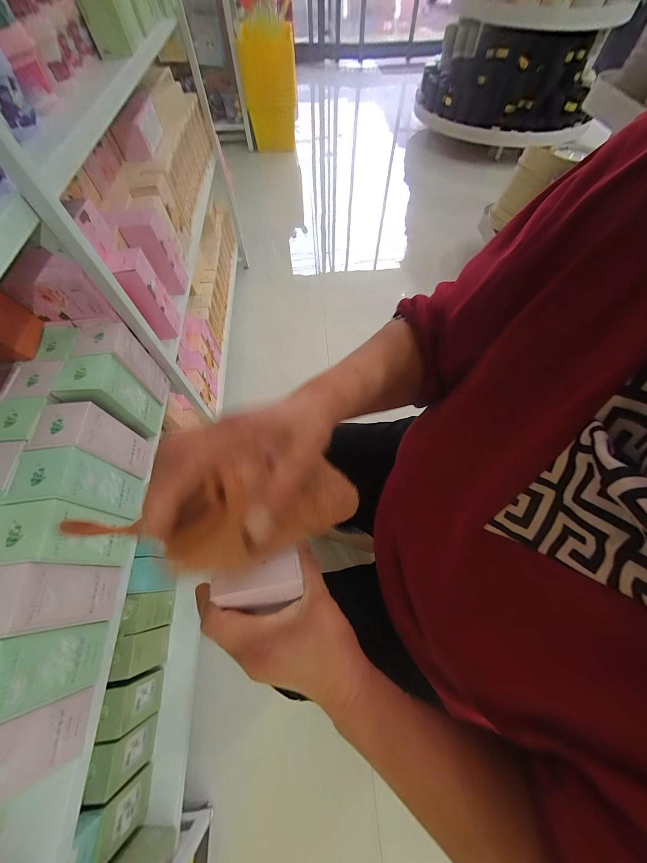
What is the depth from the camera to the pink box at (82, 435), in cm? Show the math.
Edge pixels: (38, 421), (152, 451)
True size across the line of sight ≈ 17.1 cm
Size in pixels = √((152 - 38)² + (451 - 421)²) = 118 px
Focal length ≈ 290 px
Distance from the camera = focal length × true size / size in pixels = 290 × 17.1 / 118 = 42.0 cm
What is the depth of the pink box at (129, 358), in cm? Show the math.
Edge pixels: (78, 329), (169, 383)
True size across the line of sight ≈ 17.9 cm
Size in pixels = √((169 - 78)² + (383 - 329)²) = 106 px
Distance from the camera = focal length × true size / size in pixels = 290 × 17.9 / 106 = 49.0 cm
